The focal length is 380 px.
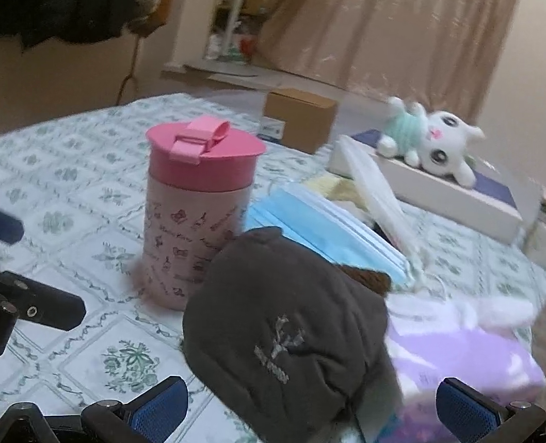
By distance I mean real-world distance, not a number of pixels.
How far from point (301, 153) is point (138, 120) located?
327mm

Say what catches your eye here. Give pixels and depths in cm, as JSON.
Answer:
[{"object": "tissue pack", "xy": [463, 365], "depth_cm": 19.8}]

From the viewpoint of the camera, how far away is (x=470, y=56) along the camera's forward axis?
1724mm

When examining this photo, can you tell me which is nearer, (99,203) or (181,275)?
(181,275)

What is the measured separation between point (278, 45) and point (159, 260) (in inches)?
89.53

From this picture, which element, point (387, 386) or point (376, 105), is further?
point (376, 105)

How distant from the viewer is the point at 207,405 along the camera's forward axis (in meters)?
0.221

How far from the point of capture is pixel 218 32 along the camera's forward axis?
1913 mm

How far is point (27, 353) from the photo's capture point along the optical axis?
0.222 meters

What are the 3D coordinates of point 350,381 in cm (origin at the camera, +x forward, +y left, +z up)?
(18.5, -4.0, -8.2)

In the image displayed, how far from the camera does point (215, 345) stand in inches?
9.30

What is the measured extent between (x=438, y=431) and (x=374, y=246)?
6.31 inches

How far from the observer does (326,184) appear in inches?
16.82

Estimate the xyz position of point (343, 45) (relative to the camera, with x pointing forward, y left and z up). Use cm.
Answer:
(208.2, -38.1, 104.7)

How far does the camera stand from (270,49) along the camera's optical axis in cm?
227.9

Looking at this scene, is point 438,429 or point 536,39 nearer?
point 438,429

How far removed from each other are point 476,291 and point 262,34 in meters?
2.257

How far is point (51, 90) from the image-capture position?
131.4cm
